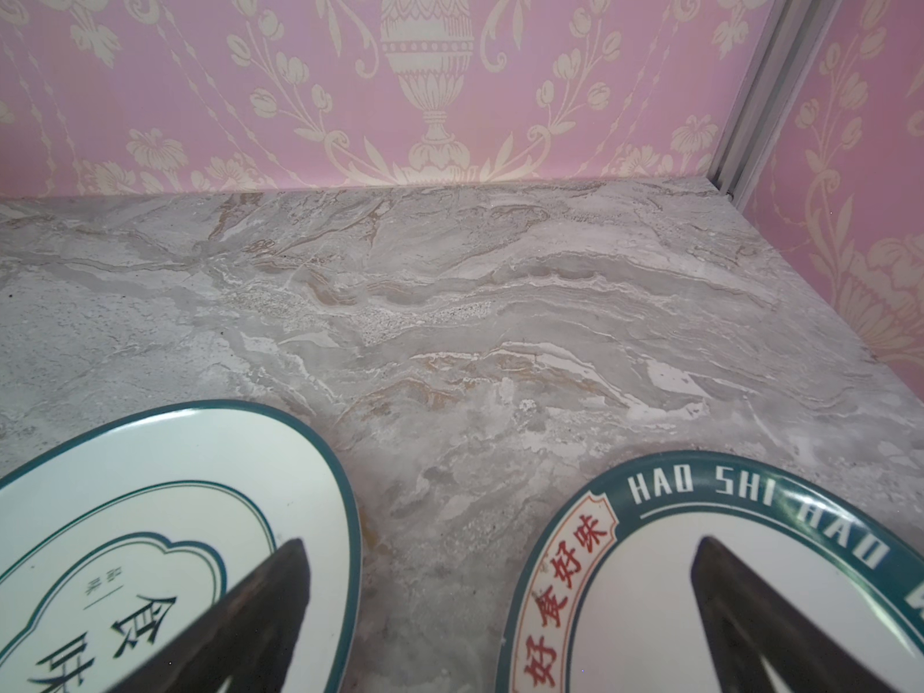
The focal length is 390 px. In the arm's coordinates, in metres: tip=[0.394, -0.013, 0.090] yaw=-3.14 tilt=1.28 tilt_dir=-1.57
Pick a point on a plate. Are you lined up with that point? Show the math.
Plate: pixel (104, 544)
Going straight down, the gripper lands at: (496, 639)
Offset right in the image ≈ -0.165 m
Offset up in the image ≈ 0.030 m
Image right, in the arm's axes = (cos(yaw), sin(yaw)) = (cos(-3.14), sin(-3.14)) = (-1.000, -0.002)
Image up, in the arm's axes = (-sin(yaw), cos(yaw)) = (0.002, -1.000)
Move = offset right × image right + offset up × image up = -0.165 × (-1.000, -0.002) + 0.030 × (0.002, -1.000) = (0.165, -0.030) m
New position = tip + move = (0.394, -0.013) + (0.165, -0.030) = (0.559, -0.043) m
Length of the move = √(0.165² + (-0.030)²) = 0.168 m
Lined up (within 0.02 m)? 0.168 ≥ 0.02, so no
